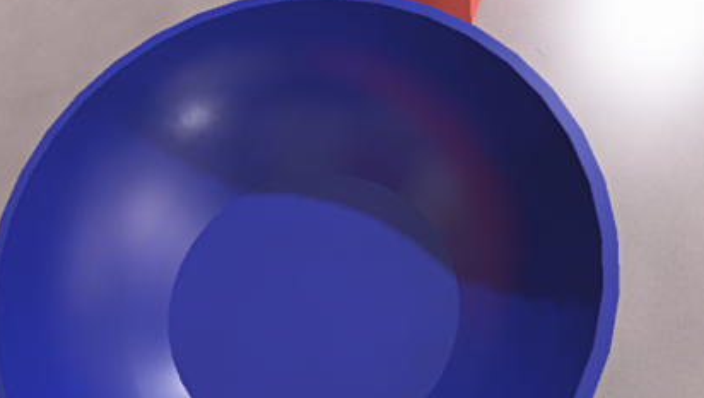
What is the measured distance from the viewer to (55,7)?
23.3 cm

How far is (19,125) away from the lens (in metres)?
0.213

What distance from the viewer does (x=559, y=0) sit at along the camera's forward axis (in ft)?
0.659

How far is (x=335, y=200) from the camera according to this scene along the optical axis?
17.9 centimetres

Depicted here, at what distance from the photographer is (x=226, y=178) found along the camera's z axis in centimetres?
18.3
